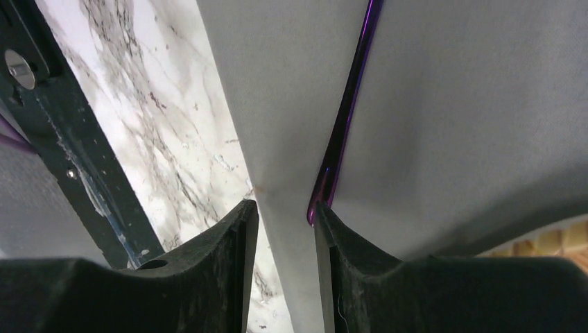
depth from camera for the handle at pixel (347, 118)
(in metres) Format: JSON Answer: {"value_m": 0.133}
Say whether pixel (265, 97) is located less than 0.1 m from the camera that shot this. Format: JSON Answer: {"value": false}
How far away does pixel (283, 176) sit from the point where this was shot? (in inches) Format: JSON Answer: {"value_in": 6.4}
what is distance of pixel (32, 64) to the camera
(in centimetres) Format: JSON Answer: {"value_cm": 22.0}
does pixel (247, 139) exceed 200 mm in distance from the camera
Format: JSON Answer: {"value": false}
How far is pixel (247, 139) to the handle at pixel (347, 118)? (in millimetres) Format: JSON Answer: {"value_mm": 57}
